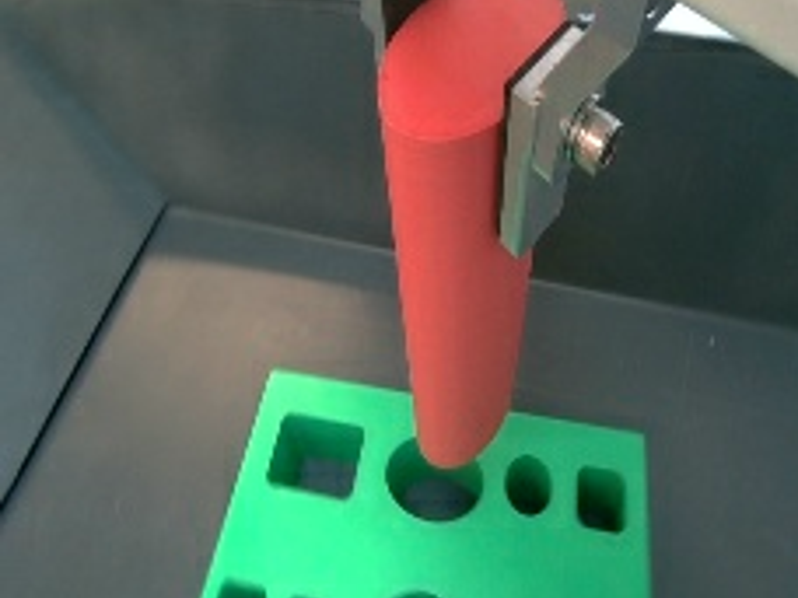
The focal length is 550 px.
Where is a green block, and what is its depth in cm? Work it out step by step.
Position in the image: (337, 529)
Opposite edges: (218, 547), (645, 547)
Span in pixels = 645 − 218 = 427 px
Real span ≈ 23.1 cm
Depth = focal length × real span / span in pixels = 550 × 23.1 / 427 = 29.8 cm
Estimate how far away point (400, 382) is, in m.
0.396
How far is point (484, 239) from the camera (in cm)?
13.5
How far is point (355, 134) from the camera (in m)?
0.402
